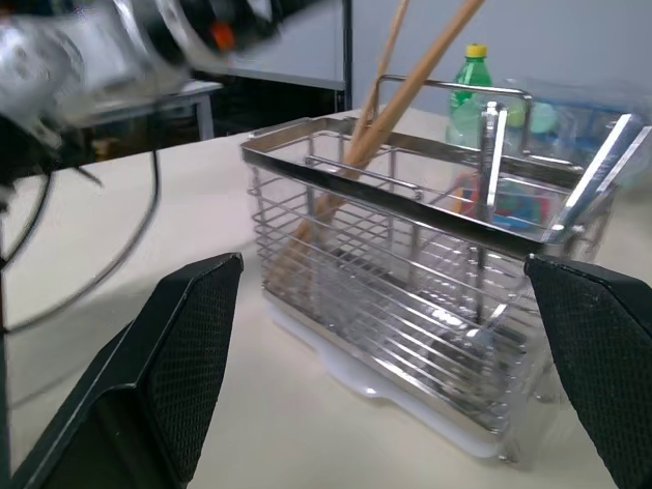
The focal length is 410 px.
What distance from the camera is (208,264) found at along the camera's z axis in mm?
84

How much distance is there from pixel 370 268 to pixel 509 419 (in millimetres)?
109

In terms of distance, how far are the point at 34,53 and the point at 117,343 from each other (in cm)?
24.8

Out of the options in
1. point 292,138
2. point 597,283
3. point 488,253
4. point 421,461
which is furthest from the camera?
point 292,138

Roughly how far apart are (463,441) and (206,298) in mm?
213

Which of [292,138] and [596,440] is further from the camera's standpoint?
[292,138]

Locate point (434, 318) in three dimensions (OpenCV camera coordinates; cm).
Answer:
(6.0, 4.1, 22.2)

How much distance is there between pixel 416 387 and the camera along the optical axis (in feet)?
0.814

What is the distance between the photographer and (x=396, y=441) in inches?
9.32

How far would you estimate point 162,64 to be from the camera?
254 millimetres

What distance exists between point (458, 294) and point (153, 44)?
231 mm

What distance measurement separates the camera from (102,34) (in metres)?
0.240

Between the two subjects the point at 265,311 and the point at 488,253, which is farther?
the point at 265,311

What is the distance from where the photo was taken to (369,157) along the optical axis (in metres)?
0.274

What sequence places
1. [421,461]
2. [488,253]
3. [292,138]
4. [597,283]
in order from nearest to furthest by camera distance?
[597,283], [488,253], [421,461], [292,138]

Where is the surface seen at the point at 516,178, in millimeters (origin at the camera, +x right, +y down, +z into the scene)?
(107, -37, 228)

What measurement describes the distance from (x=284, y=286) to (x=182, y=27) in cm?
18.2

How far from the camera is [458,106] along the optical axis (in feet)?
2.097

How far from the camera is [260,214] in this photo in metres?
0.288

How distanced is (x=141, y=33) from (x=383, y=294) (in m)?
0.214

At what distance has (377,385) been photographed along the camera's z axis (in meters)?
0.263

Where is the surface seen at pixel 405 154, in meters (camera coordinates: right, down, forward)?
(0.055, -0.061, 0.277)

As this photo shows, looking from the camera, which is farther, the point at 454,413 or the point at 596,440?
the point at 454,413
